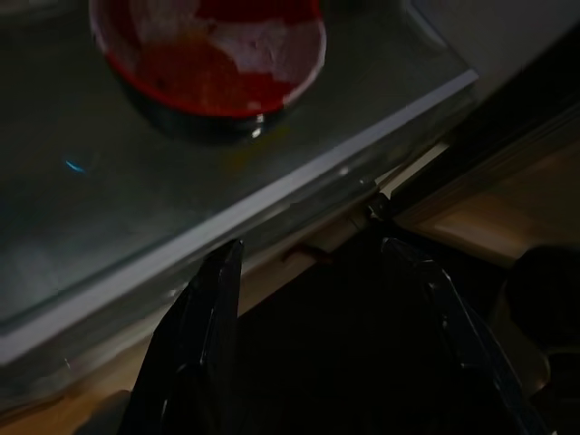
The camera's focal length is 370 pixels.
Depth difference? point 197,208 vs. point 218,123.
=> Roughly 55 millimeters.
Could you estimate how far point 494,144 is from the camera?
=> Roughly 454 millimeters.
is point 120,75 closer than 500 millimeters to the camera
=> Yes.
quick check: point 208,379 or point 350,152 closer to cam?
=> Point 208,379.
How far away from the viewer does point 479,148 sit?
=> Roughly 481 millimeters.
